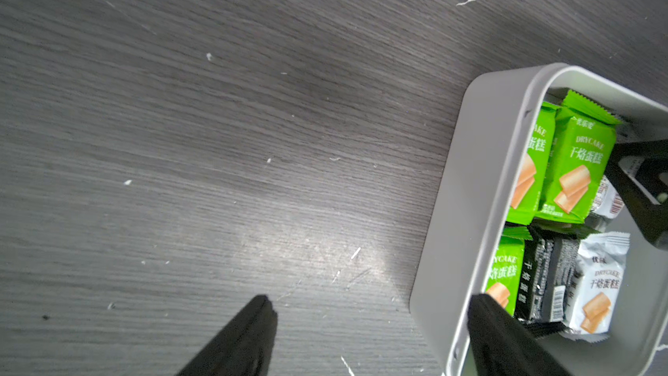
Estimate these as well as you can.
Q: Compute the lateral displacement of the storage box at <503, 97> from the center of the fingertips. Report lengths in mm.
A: 77 mm right, more or less.
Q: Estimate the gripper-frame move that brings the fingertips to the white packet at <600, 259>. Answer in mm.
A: The TCP reaches the white packet at <600, 259> after a tool-frame translation of 182 mm right, 65 mm down and 87 mm forward.
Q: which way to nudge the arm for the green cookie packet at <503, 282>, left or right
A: Right, that's it.
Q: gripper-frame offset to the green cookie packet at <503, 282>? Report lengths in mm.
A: Move 91 mm right, 53 mm down and 58 mm forward.
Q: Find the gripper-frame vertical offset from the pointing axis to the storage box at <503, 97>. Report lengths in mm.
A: You need 52 mm up.
